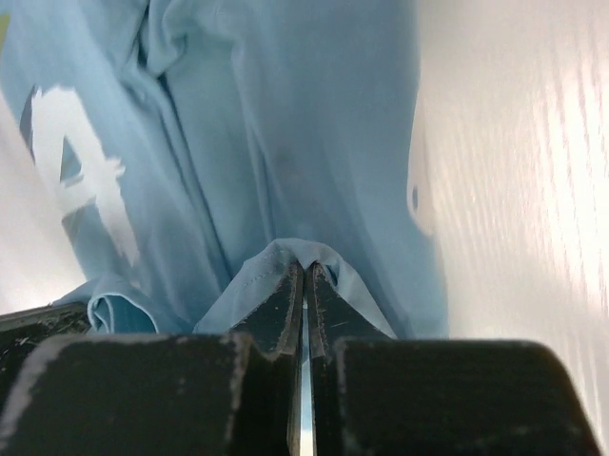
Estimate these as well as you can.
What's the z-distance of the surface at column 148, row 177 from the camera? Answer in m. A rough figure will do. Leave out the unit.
0.21
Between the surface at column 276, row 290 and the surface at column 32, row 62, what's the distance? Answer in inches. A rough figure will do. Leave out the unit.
9
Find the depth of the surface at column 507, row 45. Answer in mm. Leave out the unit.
133
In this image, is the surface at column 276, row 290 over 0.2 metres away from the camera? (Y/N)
N
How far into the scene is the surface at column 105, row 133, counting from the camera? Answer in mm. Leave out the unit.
224
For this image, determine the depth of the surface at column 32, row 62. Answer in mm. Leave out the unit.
225
